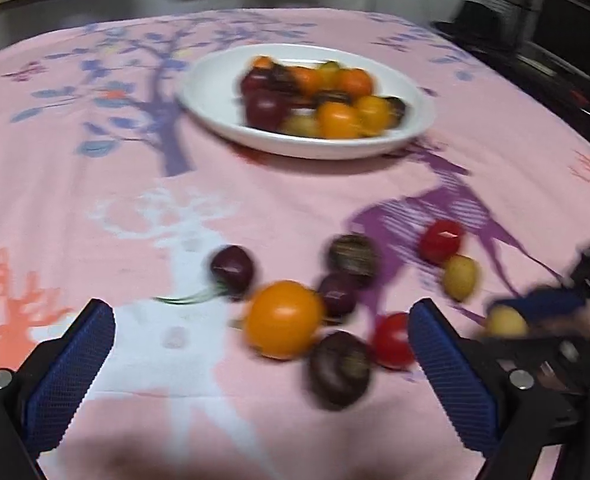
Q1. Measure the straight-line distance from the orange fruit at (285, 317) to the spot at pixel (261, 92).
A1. 0.203 m.

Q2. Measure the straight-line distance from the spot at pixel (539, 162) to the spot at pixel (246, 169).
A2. 0.333 m.

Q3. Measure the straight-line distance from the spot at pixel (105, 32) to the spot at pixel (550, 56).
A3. 1.618 m.

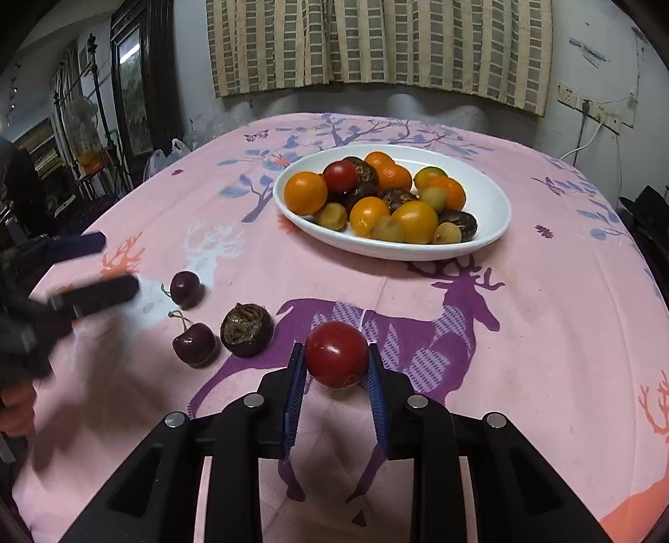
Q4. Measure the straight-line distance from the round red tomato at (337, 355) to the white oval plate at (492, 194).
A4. 0.263 m.

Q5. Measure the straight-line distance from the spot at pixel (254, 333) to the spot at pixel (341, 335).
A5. 0.072 m.

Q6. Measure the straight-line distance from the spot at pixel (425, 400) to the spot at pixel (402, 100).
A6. 1.087 m.

